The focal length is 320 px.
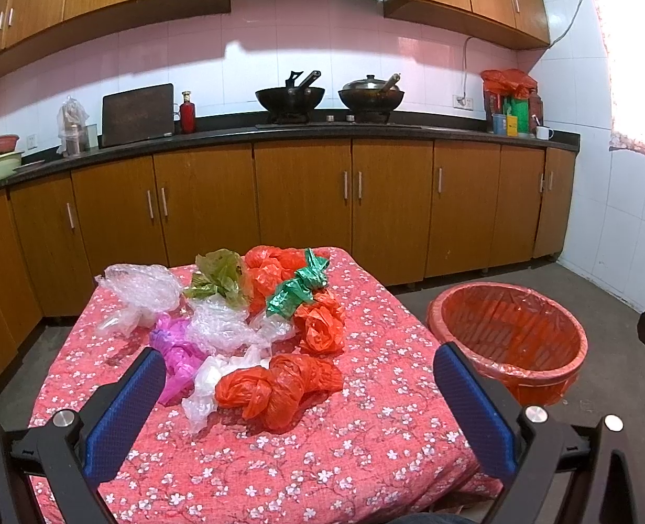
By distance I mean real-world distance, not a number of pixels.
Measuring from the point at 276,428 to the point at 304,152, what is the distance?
3.451ft

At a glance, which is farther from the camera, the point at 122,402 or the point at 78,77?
the point at 78,77

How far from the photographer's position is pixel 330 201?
4.137ft

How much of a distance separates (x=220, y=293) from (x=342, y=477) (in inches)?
12.72

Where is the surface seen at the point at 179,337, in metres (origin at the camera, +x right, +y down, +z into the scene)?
(-0.168, 0.090, 0.350)

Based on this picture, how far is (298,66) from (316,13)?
35.5 centimetres

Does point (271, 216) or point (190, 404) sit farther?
point (271, 216)

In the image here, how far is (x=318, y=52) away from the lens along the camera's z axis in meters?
1.504

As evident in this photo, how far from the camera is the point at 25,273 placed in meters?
1.014

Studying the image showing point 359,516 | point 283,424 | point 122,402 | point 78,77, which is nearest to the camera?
point 122,402

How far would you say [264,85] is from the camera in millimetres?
1515

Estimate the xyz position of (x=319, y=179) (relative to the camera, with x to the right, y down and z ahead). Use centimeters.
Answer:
(-1.0, -31.5, 121.8)

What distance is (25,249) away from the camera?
0.996 meters

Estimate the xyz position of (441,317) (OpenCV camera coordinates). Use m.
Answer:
(0.180, 0.084, 0.462)

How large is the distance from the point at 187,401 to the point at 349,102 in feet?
4.771

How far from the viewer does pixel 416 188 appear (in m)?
1.326

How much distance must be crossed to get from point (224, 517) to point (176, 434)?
108 millimetres

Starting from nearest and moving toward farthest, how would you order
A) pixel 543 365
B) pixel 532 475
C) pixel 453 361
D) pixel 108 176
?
pixel 532 475
pixel 453 361
pixel 543 365
pixel 108 176

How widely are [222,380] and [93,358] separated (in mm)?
246

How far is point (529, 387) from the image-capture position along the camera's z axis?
32.8 centimetres

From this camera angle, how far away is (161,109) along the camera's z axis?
1.389 meters

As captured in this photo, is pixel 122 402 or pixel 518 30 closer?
pixel 122 402

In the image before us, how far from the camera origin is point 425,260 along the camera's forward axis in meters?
1.484
